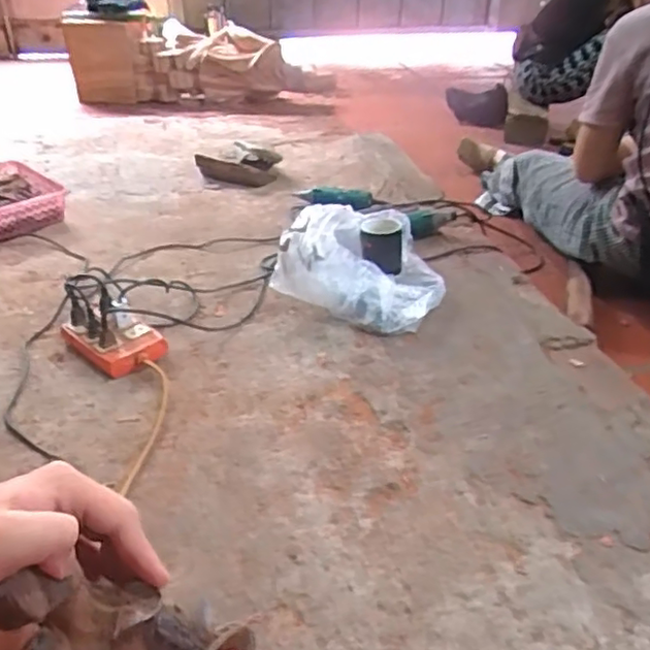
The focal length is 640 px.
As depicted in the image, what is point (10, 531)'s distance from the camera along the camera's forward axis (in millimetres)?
308

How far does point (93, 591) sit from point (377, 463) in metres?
0.521

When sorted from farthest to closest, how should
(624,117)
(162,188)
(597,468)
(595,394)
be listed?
(162,188)
(624,117)
(595,394)
(597,468)

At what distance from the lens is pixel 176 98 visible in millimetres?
2374

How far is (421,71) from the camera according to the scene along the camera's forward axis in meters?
2.641

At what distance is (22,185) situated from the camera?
153.9cm

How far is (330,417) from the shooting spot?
91.9cm

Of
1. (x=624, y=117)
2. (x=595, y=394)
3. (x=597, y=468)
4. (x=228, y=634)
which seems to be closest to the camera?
(x=228, y=634)

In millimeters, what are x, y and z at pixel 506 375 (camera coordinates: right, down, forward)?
(268, 74, 952)

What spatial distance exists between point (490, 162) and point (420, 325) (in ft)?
2.611

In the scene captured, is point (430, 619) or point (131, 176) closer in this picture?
point (430, 619)

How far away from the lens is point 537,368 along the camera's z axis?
0.951 meters

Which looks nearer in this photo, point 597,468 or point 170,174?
point 597,468

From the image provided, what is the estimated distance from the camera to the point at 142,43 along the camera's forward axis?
7.268 ft

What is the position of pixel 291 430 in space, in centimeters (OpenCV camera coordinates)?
(-4.6, 14.7, 89.2)

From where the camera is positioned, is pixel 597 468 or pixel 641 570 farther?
pixel 597 468

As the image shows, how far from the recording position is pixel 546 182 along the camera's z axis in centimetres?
134.6

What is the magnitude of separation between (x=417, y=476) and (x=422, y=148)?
4.819 feet

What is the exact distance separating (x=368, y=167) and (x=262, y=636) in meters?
1.241

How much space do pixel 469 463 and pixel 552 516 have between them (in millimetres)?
118

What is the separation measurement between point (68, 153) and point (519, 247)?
1313 mm

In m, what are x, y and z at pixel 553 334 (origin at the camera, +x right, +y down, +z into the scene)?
(0.357, 0.015, 1.006)

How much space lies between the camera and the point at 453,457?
833 millimetres
